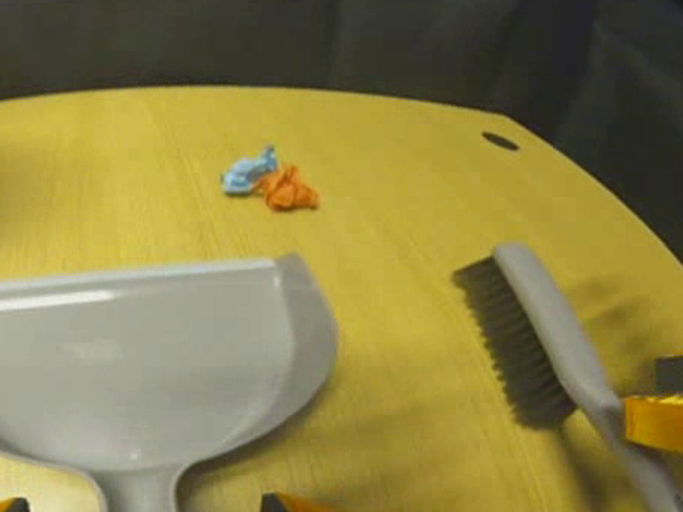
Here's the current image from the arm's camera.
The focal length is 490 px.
Prompt: Please tell me whether the grey dustpan at column 129, row 364 or the spot at column 164, row 456 is farther from the camera. Answer in a sentence.
Response: I think the grey dustpan at column 129, row 364.

Prompt: From this vantage point, how far off is the spot at column 87, row 500? Answer in a sentence.
Response: I'd say 14.0 cm.

Prompt: Report the point-to-point distance between the spot at column 508, row 449 and the grey dustpan at column 129, row 364. Tell me briefly.
Response: 19.7 cm

Prompt: Is the spot at column 508, row 449 nearer than 51 cm to the camera or not?
Response: Yes.

Prompt: Who is nearer to the camera, the spot at column 21, row 421 or the spot at column 240, row 396? Answer in a sentence.
Response: That's the spot at column 21, row 421.

Prompt: Which is closer to the camera if you compare the spot at column 132, row 335 and the spot at column 64, row 509? Tell me briefly.
Response: Should be the spot at column 64, row 509.

Prompt: Say how far the spot at column 164, row 456 is from the spot at column 21, row 421. Answer in a sentence.
Response: I get 6.4 cm.

Prompt: Tell me how far it is between the spot at column 87, row 500 and the spot at column 64, row 509. Tell me briefly.
Response: Roughly 1.0 cm.

